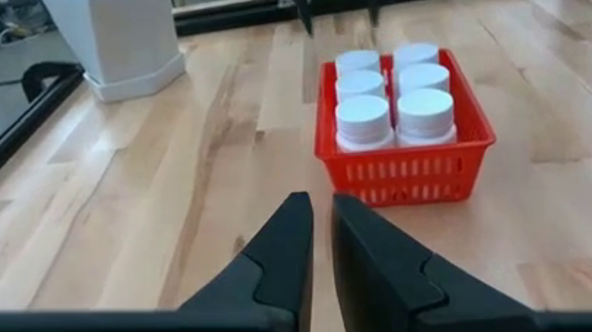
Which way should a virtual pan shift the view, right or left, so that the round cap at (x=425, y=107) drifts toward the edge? left
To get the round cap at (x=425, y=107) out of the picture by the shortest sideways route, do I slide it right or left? right
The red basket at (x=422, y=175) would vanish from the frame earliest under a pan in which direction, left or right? left
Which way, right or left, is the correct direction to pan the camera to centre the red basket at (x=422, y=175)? right
